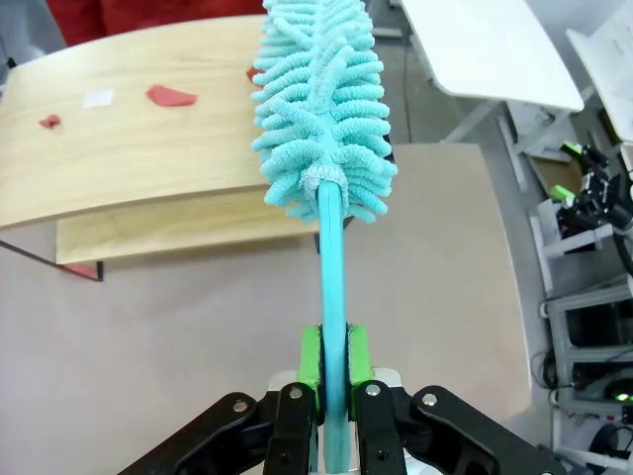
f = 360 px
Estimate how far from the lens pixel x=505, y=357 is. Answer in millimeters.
around 641 mm

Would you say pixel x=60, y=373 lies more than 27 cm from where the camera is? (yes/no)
yes

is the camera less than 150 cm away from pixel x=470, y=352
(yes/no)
yes

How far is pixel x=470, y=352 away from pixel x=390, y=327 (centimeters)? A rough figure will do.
around 18 cm

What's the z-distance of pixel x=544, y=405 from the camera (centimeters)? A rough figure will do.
around 161 cm

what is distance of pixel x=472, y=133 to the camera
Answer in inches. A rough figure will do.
around 75 in

